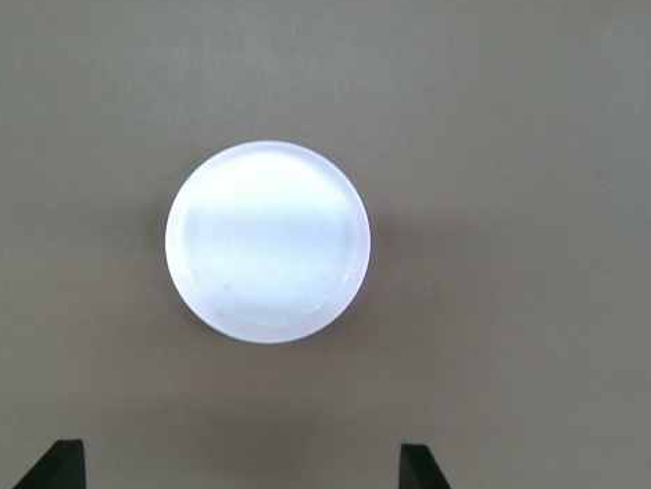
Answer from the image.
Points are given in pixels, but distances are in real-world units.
### What's the length of the vector from pixel (207, 446) to pixel (515, 92)? No need to be exact.
44 centimeters.

### Based on this photo, what's the distance between pixel (232, 404) and pixel (108, 431)? No need to be exact.
13 centimeters.

### What depth does the camera see pixel (500, 332) at? No need to be exact.
53 centimeters.

### If I'm looking through this camera, how far away is pixel (319, 321)? No need to be exact.
50 centimeters.

### Depth estimate for pixel (232, 404), please. No need to be exact.
52 centimeters.

### Could you estimate how far pixel (515, 92) is from the camera? No need to be exact.
50 centimeters.

